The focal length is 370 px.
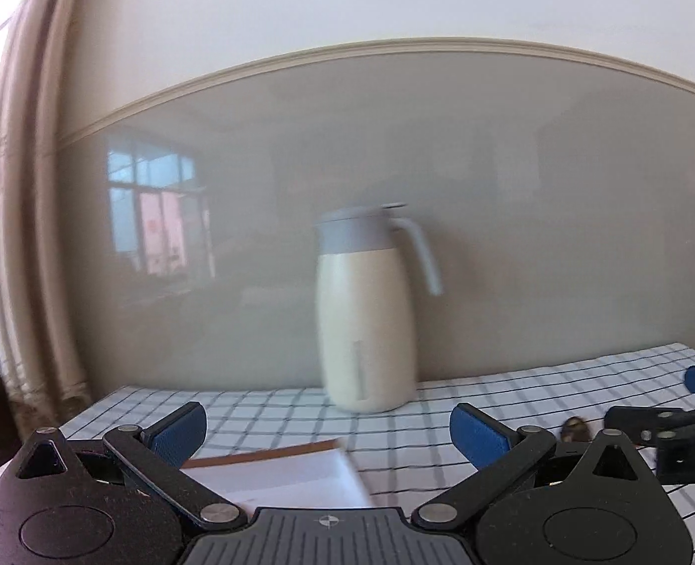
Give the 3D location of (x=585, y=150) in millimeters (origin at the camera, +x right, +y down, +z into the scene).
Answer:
(417, -240, 524)

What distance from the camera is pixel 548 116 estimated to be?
526 millimetres

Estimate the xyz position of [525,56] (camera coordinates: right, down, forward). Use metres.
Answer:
(0.321, -0.412, 0.519)

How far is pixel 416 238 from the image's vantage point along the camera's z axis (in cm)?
48.2

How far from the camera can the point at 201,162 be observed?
0.591m

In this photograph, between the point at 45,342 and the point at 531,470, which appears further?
the point at 45,342

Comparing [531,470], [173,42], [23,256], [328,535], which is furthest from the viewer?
[173,42]

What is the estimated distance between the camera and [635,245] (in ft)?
1.739

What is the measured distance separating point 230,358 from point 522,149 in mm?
613

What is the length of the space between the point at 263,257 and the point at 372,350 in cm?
24.7

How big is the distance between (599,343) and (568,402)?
210mm

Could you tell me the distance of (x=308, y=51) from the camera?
55.6 cm

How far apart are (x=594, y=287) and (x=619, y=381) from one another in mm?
173

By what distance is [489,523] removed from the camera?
0.053 meters

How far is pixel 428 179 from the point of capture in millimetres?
560

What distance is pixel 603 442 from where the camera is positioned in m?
0.074

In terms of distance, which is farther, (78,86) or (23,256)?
(78,86)

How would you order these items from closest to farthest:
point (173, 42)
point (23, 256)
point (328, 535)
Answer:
point (328, 535)
point (23, 256)
point (173, 42)

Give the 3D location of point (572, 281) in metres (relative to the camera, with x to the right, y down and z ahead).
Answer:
(0.384, -0.010, 0.551)

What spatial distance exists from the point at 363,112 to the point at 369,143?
0.055m

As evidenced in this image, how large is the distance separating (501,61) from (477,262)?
1.197 feet

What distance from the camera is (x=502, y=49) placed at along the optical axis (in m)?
0.522
